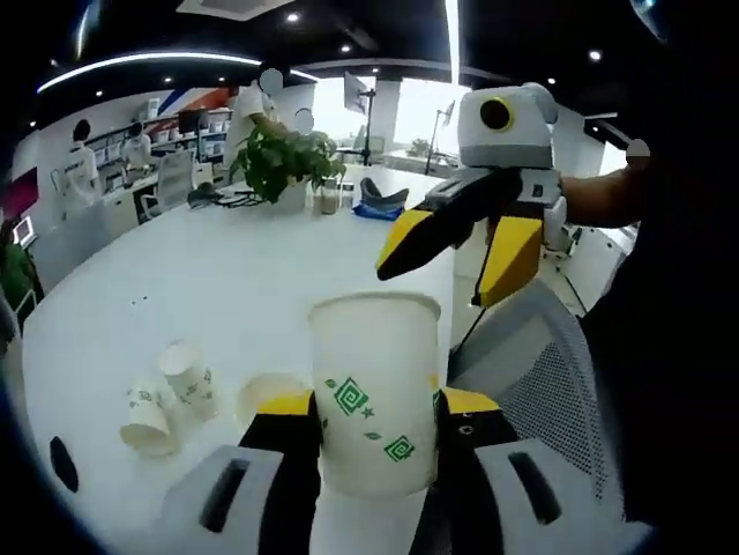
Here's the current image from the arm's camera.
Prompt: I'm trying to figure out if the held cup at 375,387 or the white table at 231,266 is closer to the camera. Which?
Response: The held cup

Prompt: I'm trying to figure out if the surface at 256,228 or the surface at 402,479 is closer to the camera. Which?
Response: The surface at 402,479

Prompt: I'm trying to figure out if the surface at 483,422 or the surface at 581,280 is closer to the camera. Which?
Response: The surface at 483,422

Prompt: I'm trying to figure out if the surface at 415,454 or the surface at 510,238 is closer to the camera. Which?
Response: The surface at 415,454

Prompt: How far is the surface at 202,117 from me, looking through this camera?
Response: 102.6 inches

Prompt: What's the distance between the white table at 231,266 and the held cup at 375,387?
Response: 20.7 inches

